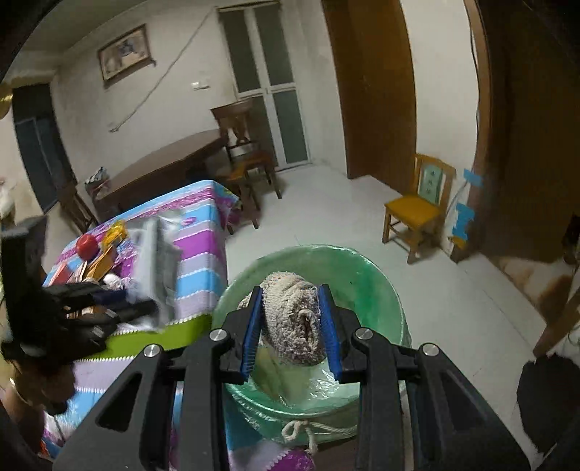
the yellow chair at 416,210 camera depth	101.2 centimeters
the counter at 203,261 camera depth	33.6 centimeters
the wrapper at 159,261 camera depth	19.0 centimeters
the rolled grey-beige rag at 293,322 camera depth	10.5 centimeters
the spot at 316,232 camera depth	145.3 centimeters
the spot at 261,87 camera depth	182.1 centimeters
